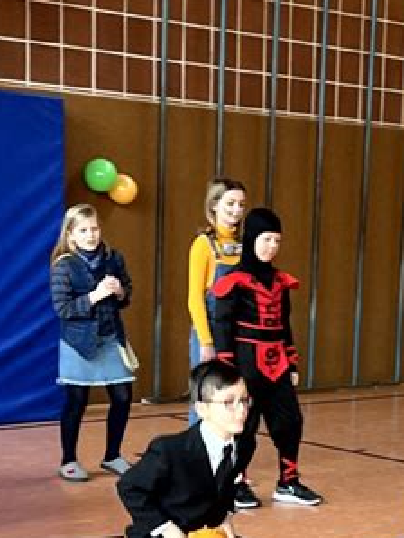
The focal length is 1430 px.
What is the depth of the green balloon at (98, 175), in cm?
848.4
